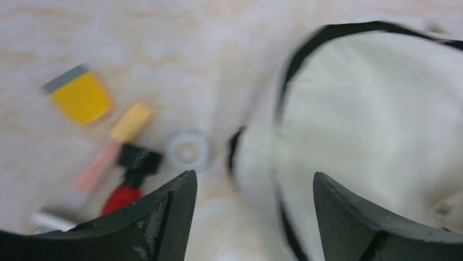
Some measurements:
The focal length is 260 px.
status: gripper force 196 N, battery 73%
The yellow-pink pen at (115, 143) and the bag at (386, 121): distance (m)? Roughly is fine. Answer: Approximately 0.27 metres.
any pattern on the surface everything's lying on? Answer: faint, blotchy marbling
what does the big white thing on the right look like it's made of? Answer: It looks like fabric.
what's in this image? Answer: A blurry view of a pale surface with several small colourful items on the left, a white item with black edging on the right, and dark gripper fingers at the bottom.
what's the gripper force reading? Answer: 196 N
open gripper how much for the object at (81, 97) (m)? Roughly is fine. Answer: My estimate is 0.05 metres.
